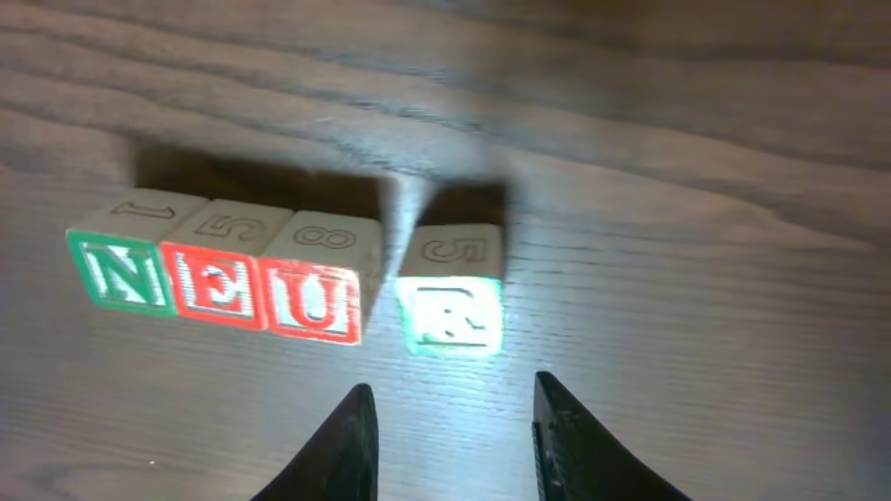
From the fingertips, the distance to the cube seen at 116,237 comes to 110 millimeters.
